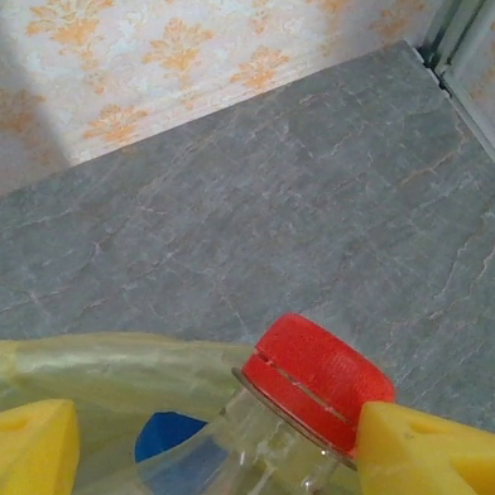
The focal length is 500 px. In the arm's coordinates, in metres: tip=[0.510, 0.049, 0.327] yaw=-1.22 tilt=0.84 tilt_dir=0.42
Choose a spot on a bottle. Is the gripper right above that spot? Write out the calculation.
Bottle: pixel (241, 483)
Going straight down, the gripper lands at: (225, 425)
Offset right in the image ≈ 0.003 m
Offset up in the image ≈ -0.011 m
Image right, in the arm's axes = (cos(yaw), sin(yaw)) = (cos(-1.22), sin(-1.22)) = (0.344, -0.939)
Image up, in the arm's axes = (-sin(yaw), cos(yaw)) = (0.939, 0.344)
Move = offset right * image right + offset up * image up = 0.003 * (0.344, -0.939) + (-0.011) * (0.939, 0.344) = (-0.009, -0.007) m
Target = tip + move = (0.510, 0.049) + (-0.009, -0.007) = (0.501, 0.042) m
Distance to move = sqrt((-0.009)^2 + (-0.007)^2) = 0.011 m
Lined up (within 0.02 m)? 0.011 < 0.02, so yes
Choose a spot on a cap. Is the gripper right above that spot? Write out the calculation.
Cap: pixel (301, 368)
Going straight down, the gripper lands at: (225, 425)
Offset right in the image ≈ 0.015 m
Offset up in the image ≈ 0.010 m
Image right, in the arm's axes = (cos(yaw), sin(yaw)) = (cos(-1.22), sin(-1.22)) = (0.344, -0.939)
Image up, in the arm's axes = (-sin(yaw), cos(yaw)) = (0.939, 0.344)
Move = offset right * image right + offset up * image up = 0.015 * (0.344, -0.939) + 0.010 * (0.939, 0.344) = (0.015, -0.011) m
Target = tip + move = (0.510, 0.049) + (0.015, -0.011) = (0.525, 0.038) m
Distance to move = sqrt(0.015^2 + (-0.011)^2) = 0.019 m
Lined up (within 0.02 m)? 0.019 < 0.02, so yes
